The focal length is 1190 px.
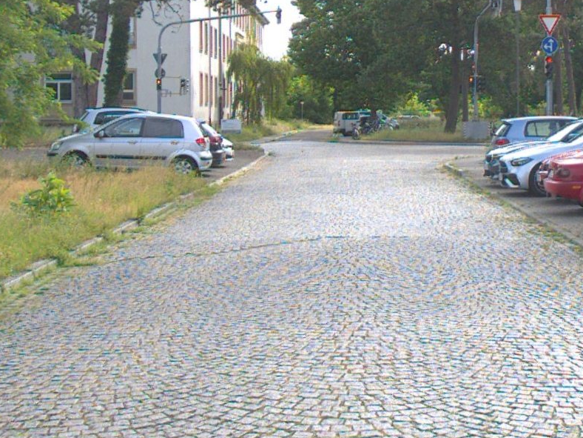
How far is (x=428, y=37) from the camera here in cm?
7113

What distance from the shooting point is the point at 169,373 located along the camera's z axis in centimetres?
732

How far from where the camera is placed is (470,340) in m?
8.09

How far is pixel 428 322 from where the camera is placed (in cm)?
870

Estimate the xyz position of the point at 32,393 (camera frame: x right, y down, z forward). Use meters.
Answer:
(-1.44, 0.93, 6.95)

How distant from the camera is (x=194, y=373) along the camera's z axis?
24.0 feet

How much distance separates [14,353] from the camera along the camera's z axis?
8.19 meters

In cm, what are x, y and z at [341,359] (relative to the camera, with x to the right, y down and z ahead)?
(32, 83, 753)

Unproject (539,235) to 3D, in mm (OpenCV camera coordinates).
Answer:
(3384, 222, 16152)

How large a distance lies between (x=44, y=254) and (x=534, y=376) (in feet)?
23.5

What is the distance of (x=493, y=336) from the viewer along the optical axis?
8.25m

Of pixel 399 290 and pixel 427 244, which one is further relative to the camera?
pixel 427 244

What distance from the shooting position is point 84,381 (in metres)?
7.17

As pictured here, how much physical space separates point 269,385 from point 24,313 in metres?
3.78

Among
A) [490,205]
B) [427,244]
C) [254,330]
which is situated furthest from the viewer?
[490,205]

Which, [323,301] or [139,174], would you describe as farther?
[139,174]

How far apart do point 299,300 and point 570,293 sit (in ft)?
7.90

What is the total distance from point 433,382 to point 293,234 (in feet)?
28.0

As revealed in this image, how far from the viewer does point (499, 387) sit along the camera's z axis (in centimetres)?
676

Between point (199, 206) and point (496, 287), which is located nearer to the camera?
point (496, 287)

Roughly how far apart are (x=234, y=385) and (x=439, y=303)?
10.7ft

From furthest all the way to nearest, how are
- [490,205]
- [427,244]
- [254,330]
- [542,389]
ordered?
[490,205] → [427,244] → [254,330] → [542,389]

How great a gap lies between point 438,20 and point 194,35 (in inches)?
685
